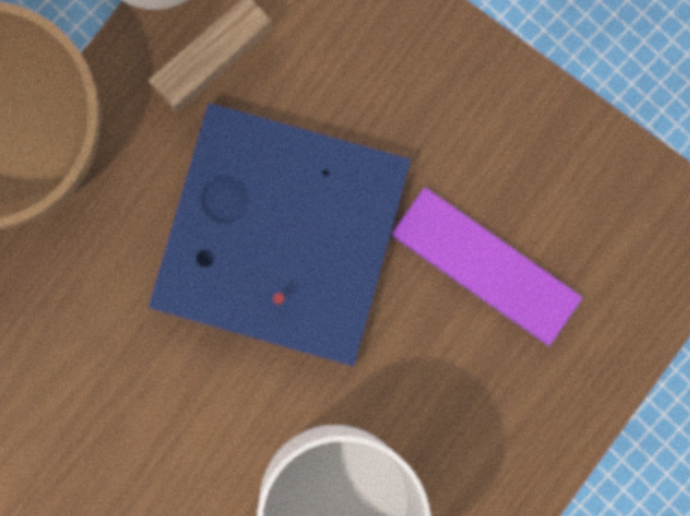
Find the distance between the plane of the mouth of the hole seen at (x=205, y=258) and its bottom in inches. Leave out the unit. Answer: 0.4
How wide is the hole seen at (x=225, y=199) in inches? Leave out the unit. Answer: 1.0
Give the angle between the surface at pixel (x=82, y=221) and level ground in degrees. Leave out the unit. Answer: 0
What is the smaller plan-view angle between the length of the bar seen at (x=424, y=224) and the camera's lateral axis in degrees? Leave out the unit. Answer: 35
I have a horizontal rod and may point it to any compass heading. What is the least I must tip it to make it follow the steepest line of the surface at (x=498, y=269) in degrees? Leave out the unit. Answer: 0
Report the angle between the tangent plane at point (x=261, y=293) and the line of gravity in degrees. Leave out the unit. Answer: 90
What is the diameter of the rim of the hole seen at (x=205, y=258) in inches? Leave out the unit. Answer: 0.4
